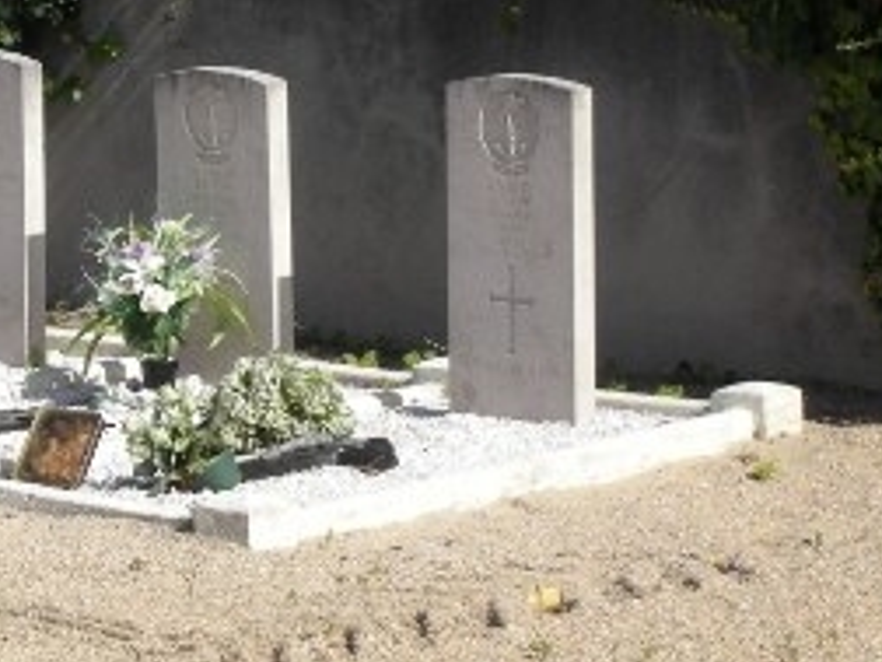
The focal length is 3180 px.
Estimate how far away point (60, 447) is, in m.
9.484
